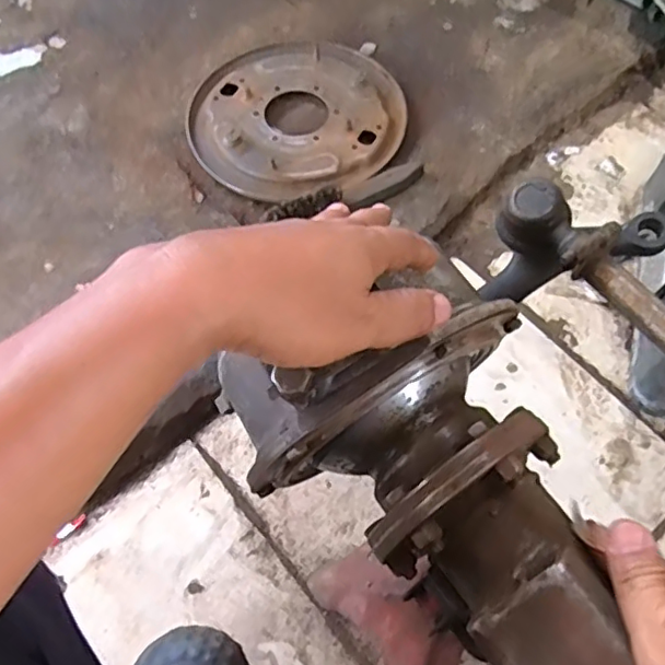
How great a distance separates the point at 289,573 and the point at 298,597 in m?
0.02

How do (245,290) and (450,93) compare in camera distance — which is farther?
(450,93)

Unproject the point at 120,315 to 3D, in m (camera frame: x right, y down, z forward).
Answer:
(-0.073, -0.006, 0.219)

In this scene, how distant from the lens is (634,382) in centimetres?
71.5

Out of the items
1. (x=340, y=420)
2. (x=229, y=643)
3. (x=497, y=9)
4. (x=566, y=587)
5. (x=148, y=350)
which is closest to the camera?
(x=148, y=350)

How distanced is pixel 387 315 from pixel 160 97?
0.75 meters

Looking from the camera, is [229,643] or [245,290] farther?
[229,643]

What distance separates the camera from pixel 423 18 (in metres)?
0.97

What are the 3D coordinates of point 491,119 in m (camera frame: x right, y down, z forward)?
(0.217, -0.291, 0.866)

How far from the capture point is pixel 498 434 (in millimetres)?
335

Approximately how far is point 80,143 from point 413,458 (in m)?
0.72

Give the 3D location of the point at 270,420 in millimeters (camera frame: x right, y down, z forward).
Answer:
(-35, 50, 360)

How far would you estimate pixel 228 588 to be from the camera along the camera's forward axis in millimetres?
627

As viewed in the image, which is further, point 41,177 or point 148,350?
point 41,177

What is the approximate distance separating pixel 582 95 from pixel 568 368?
40.8 centimetres

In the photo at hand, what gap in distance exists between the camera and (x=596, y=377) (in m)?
0.73

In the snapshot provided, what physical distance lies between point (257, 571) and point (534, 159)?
63.2 cm

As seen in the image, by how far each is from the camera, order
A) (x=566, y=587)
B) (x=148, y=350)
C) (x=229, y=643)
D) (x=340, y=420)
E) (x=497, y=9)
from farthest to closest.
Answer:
(x=497, y=9) → (x=229, y=643) → (x=340, y=420) → (x=566, y=587) → (x=148, y=350)

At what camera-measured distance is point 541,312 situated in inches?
30.24

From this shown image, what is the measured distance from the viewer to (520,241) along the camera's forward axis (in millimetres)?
438

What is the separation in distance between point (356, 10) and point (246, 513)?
0.76 meters

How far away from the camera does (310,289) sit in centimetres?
24.9

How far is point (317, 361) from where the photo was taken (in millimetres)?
268
